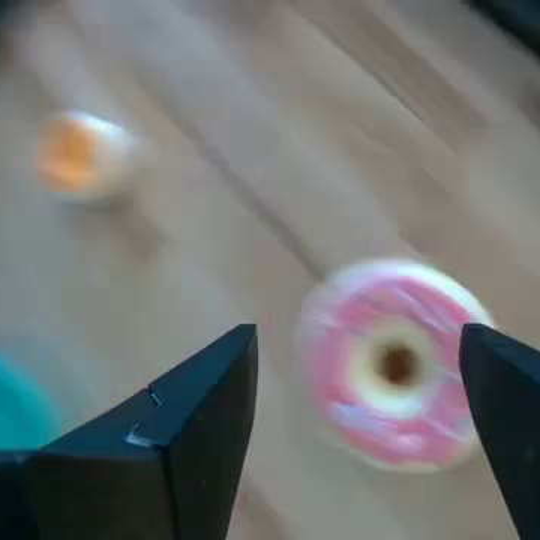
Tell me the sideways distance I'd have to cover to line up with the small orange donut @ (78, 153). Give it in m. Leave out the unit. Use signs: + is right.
-0.155
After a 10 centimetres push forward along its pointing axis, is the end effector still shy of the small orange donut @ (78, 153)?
yes
